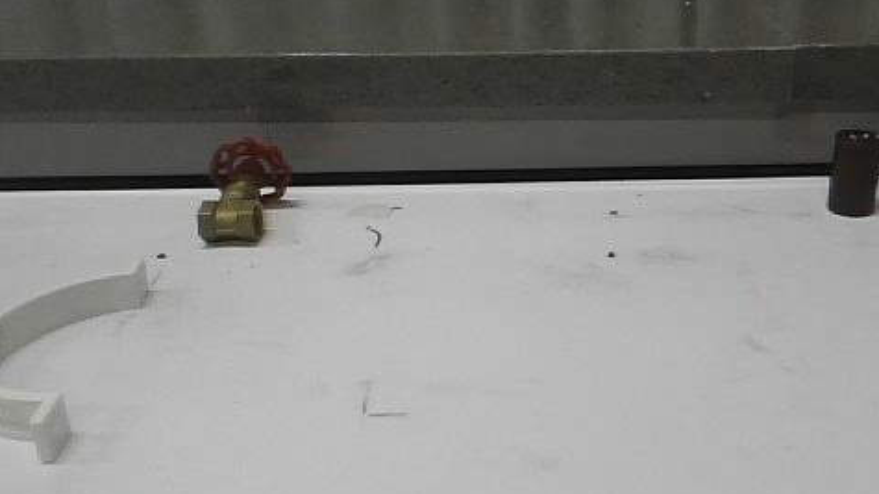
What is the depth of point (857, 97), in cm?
63.3
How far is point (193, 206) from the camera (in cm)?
63.3
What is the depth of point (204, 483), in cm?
36.2
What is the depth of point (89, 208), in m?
0.631
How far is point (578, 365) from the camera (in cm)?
44.0
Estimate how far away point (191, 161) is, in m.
0.663
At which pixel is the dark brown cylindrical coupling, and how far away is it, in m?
(854, 174), 0.577 m
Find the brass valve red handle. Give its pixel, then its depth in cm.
(245, 167), 60.0 cm
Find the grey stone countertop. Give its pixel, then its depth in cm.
(60, 30), 128.9 cm
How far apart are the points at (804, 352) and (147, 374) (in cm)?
31.8
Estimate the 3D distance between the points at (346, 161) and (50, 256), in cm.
20.0
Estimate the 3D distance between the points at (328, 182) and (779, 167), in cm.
33.0
